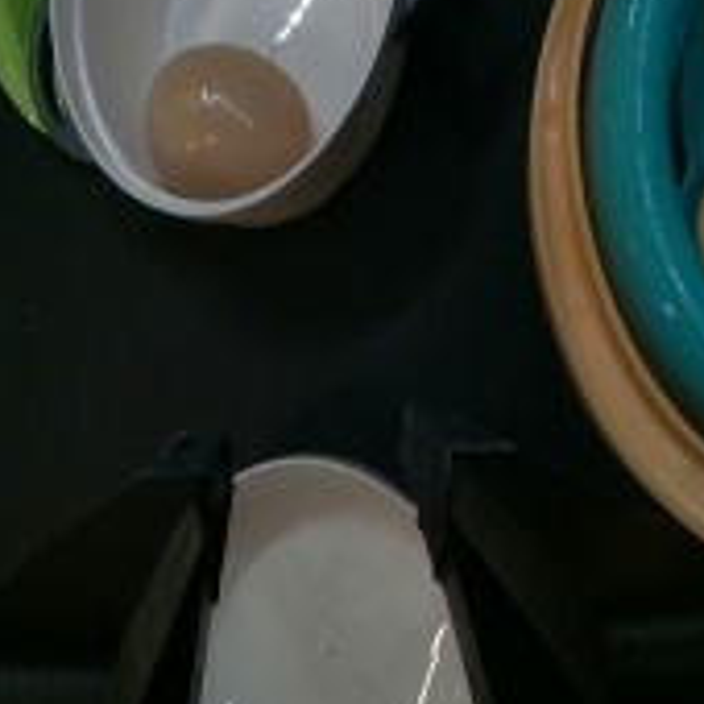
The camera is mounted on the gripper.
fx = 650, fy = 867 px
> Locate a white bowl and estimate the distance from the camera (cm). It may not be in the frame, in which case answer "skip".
(333, 668), 23 cm
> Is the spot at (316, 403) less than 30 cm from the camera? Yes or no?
yes
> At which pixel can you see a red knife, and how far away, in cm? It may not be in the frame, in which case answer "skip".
skip
